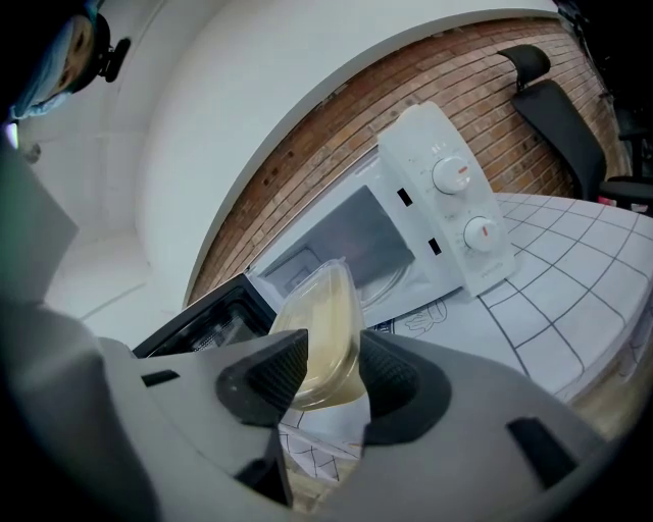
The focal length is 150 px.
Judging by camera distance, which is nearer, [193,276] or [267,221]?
[267,221]

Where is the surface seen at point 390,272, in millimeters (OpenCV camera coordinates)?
(133, 31, 318)

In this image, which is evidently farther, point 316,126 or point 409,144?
point 316,126

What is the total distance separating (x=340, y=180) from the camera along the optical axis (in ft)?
0.64

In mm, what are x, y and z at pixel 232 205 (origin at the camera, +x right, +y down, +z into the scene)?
(-547, -300, 766)

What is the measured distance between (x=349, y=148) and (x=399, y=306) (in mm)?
611

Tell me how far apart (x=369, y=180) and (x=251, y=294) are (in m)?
0.30

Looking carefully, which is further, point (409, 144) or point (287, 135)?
point (287, 135)

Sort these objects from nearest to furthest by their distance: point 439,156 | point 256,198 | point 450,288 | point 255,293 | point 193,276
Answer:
point 439,156 → point 450,288 → point 255,293 → point 256,198 → point 193,276

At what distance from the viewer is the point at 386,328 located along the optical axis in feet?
0.86

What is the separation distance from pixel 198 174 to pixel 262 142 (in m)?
0.51

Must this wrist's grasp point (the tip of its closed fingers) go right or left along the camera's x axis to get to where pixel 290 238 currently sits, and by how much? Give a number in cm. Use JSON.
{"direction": "left", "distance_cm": 5.8}

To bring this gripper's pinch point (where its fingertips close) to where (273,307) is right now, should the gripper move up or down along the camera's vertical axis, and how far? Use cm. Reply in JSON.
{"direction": "down", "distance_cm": 5.5}

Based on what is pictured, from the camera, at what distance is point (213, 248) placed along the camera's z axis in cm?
102.5

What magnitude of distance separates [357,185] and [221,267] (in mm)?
1265

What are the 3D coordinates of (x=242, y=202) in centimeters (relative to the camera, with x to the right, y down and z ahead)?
(-50.2, -32.6, 80.0)

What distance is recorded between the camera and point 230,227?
35.33 inches

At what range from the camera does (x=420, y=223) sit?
18.3 centimetres

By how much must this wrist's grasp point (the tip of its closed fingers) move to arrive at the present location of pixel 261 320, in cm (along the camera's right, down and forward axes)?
(-13.2, 7.7, 18.6)

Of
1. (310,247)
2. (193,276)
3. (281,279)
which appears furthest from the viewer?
(193,276)

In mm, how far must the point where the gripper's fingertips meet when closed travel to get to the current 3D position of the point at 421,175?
179

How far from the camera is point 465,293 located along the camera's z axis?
7.51 inches

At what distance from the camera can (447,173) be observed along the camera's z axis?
11.9 centimetres

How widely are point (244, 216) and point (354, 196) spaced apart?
0.84 m

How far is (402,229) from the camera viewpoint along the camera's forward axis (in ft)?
0.64

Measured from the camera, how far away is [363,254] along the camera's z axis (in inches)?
19.46

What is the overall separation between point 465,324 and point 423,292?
0.08 m
